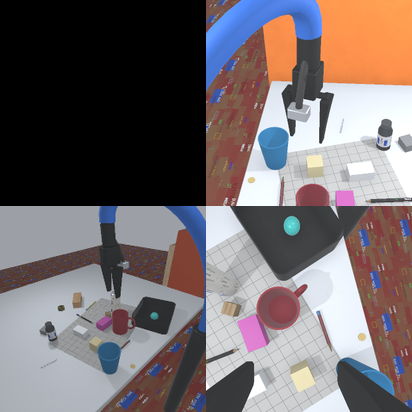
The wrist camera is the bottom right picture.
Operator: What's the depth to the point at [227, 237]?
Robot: 31.3 cm
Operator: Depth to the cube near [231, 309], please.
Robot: 28.1 cm
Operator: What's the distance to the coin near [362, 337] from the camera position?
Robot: 34.8 cm
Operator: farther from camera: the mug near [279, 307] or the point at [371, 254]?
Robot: the point at [371, 254]
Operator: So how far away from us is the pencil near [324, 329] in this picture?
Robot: 32.8 cm
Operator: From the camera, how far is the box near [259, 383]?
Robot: 28.4 cm
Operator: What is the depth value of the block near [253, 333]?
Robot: 27.9 cm
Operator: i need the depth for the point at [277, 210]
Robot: 32.7 cm
